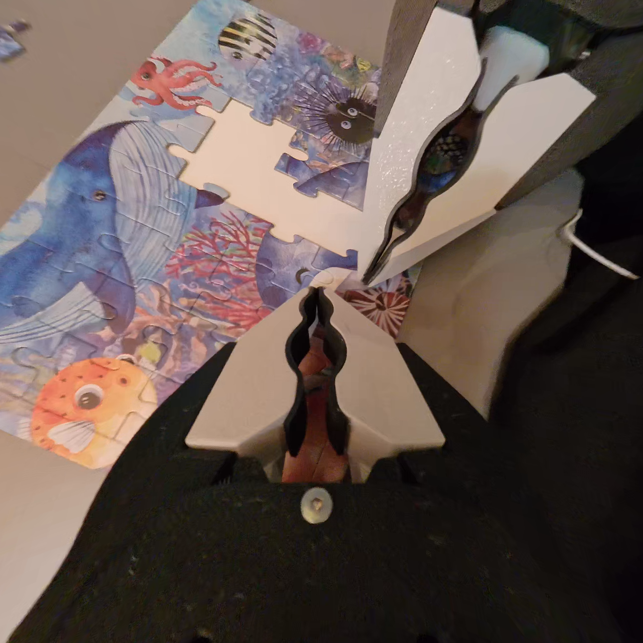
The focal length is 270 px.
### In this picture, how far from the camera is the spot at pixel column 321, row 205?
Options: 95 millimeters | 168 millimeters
168 millimeters

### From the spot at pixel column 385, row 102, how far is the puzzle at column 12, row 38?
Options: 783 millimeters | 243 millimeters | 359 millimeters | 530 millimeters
243 millimeters

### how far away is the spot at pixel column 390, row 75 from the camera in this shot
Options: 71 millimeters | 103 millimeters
103 millimeters

